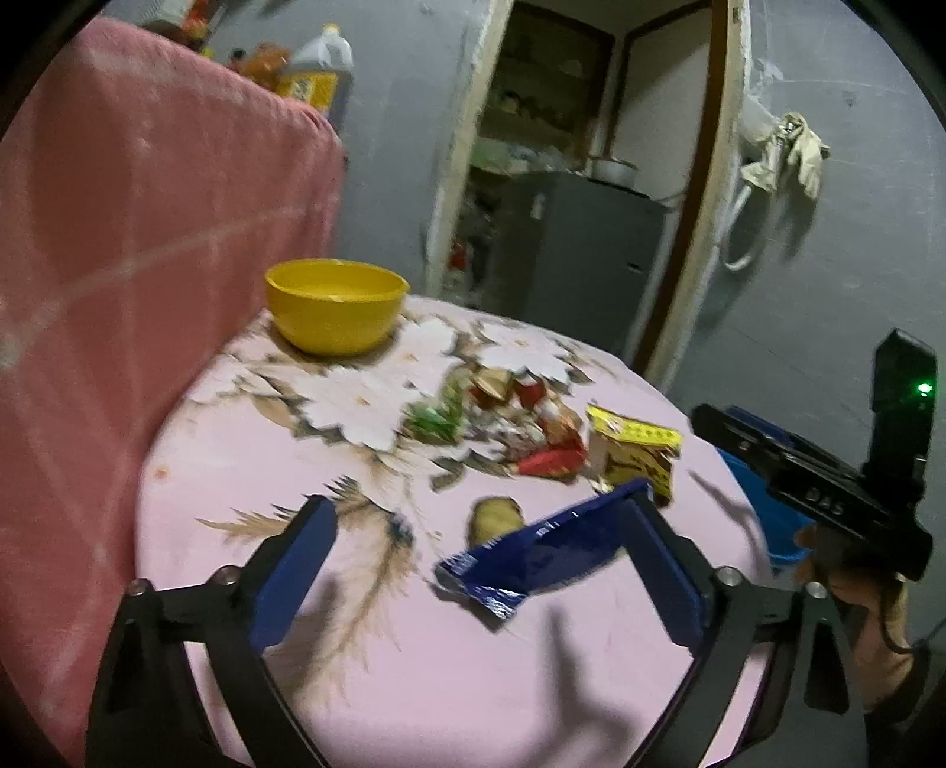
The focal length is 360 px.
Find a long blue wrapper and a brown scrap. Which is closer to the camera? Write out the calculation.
Long blue wrapper: at (533, 553), depth: about 13.6 cm
Brown scrap: at (497, 517), depth: about 16.5 cm
Compare the depths: 13.6 < 16.5
Closer to the camera: long blue wrapper
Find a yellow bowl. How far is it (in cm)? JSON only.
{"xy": [337, 313], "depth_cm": 27.0}
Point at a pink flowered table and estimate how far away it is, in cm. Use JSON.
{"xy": [414, 680], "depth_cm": 10.7}
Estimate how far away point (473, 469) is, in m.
0.215
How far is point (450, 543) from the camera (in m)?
0.164
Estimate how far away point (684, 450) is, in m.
0.287
